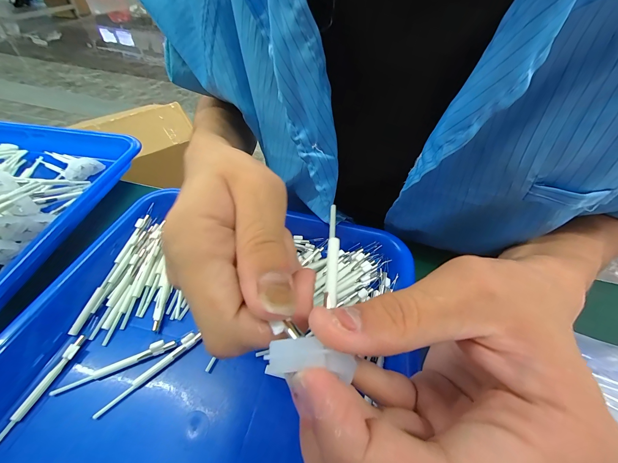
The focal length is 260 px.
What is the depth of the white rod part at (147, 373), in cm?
16.6
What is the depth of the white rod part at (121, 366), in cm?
16.8
